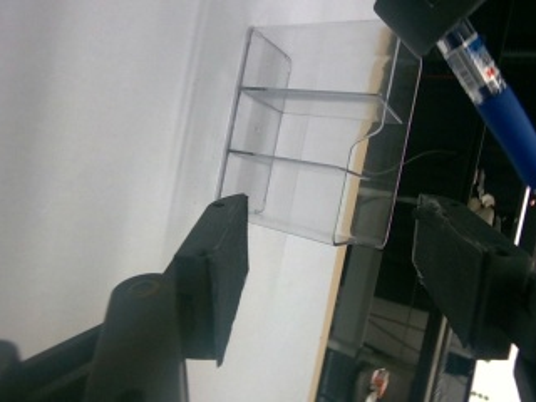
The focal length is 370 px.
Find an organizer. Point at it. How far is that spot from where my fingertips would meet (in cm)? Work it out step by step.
Where the fingertips would meet: pixel (327, 221), depth ≈ 11.2 cm
Organizer: pixel (325, 96), depth ≈ 20.7 cm
Ahead = object depth - fingertip depth = 20.7 - 11.2 = 9.5 cm
Right of the fingertips ≈ 0.6 cm
Down from the fingertips ≈ -6.6 cm
Straight-line distance = sqrt(ahead^2 + right^2 + down^2) = sqrt(9.5^2 + 0.6^2 + (-6.6)^2) = 11.6 cm
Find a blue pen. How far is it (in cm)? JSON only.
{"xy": [461, 46], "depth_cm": 11.6}
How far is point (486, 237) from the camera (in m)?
0.076
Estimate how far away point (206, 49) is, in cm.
20.9
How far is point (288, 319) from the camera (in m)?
0.367
